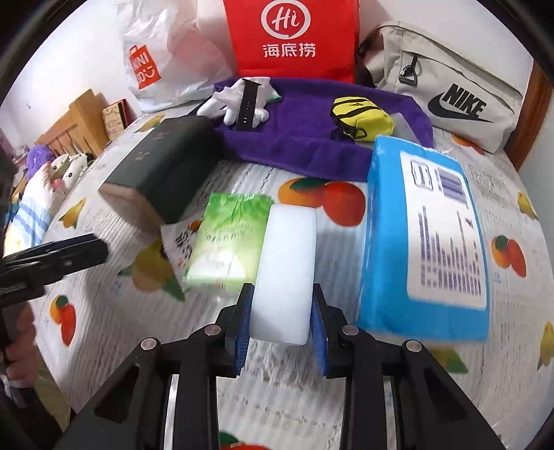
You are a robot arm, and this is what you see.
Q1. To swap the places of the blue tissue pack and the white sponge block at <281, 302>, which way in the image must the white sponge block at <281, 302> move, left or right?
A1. Right

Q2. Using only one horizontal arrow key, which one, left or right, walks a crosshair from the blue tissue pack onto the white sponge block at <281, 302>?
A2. Left

